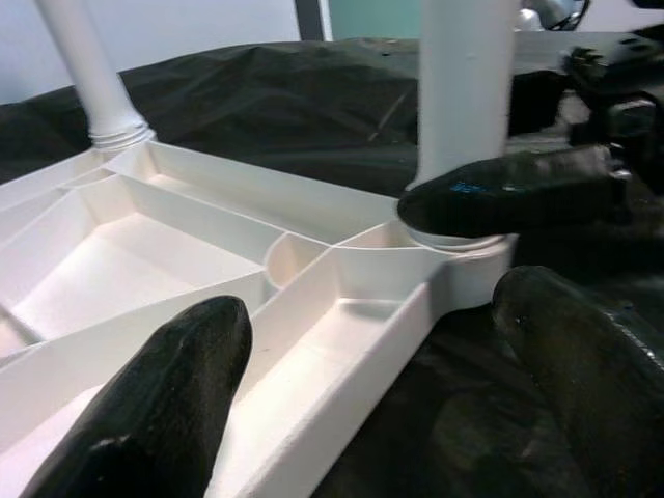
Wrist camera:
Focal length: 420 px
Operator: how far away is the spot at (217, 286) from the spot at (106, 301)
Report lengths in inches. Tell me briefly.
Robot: A string stretched from the spot at (106, 301) to the spot at (217, 286) would measure 3.4 inches.
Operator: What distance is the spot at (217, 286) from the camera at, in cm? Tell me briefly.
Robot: Along the camera's viewing axis, the spot at (217, 286) is 18.0 centimeters out.
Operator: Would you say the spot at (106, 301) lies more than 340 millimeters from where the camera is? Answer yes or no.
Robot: No.
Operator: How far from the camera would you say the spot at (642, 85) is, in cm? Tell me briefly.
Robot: The spot at (642, 85) is at a depth of 13.8 centimeters.
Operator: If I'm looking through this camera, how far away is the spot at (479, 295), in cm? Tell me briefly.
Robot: From the lens, the spot at (479, 295) is about 17.9 centimeters away.
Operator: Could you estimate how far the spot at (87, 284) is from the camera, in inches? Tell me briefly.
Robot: The estimated depth of the spot at (87, 284) from the camera is 9.4 inches.
